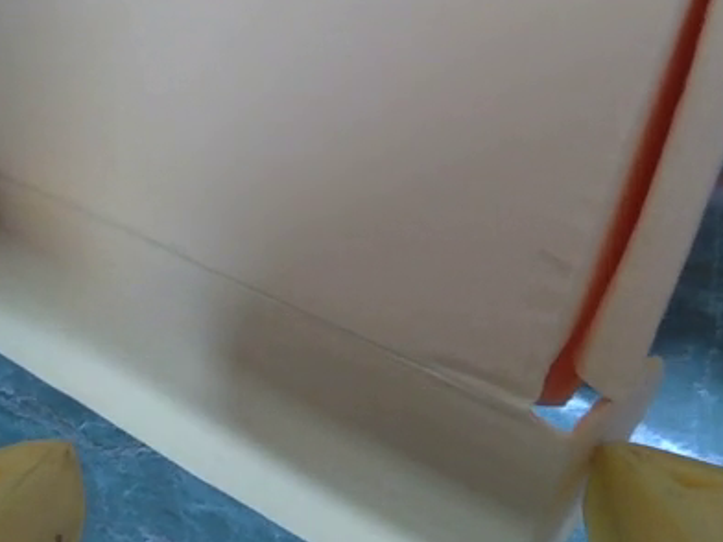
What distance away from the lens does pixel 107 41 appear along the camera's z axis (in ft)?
0.323

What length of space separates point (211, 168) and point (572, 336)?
1.93 inches

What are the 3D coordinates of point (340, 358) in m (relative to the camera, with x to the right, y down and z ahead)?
(-0.003, 0.011, 0.090)

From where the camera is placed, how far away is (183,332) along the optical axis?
0.102 meters

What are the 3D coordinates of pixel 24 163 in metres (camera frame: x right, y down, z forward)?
(-0.054, -0.017, 0.111)

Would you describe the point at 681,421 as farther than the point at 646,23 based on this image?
Yes

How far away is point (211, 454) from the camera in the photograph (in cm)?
11.1

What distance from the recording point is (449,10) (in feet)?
0.245

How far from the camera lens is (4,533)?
7.5 centimetres

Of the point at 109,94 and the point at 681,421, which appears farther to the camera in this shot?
the point at 681,421

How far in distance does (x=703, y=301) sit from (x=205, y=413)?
7.9 centimetres

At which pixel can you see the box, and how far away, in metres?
(288, 45), 0.084 metres

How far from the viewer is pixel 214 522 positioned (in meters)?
0.180

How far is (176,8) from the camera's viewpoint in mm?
91

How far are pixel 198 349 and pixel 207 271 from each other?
1.2 cm

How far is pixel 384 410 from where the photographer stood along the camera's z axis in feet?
0.291

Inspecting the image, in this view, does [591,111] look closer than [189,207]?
Yes
